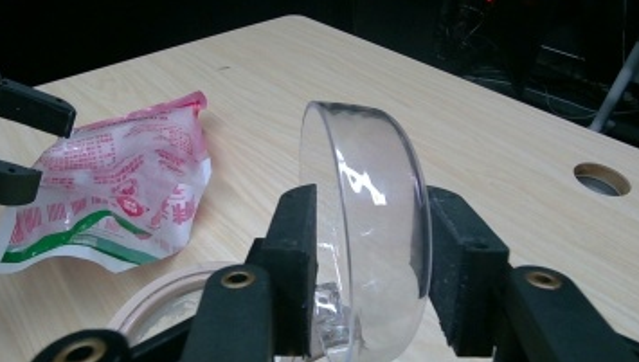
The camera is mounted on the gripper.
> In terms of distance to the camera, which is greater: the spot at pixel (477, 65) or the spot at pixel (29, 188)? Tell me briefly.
The spot at pixel (477, 65) is the farther one.
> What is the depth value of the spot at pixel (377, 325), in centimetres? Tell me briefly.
I'd say 8.7 cm.
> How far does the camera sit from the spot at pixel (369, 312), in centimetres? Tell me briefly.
Estimated at 8.6 cm.
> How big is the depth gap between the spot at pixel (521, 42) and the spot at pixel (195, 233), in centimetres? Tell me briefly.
125.1 cm.
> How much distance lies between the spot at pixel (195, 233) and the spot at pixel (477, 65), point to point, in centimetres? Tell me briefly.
Around 186.3 cm, point to point.
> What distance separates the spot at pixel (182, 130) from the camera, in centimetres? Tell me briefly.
The spot at pixel (182, 130) sits about 34.9 cm away.
